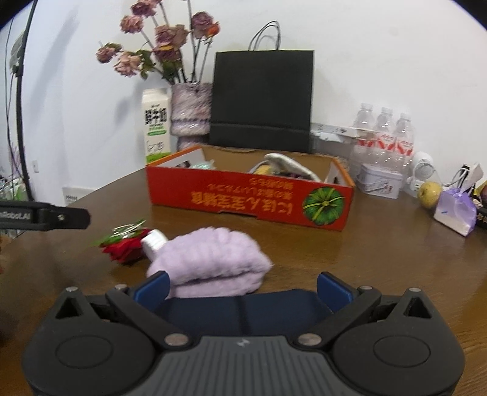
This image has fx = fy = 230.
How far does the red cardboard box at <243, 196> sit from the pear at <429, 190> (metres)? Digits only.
0.44
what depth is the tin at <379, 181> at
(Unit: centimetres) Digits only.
46
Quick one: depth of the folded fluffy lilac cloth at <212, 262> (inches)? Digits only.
7
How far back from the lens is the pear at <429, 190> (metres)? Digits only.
0.39
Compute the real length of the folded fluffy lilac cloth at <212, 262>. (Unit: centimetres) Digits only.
10
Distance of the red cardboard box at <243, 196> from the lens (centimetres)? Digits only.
32
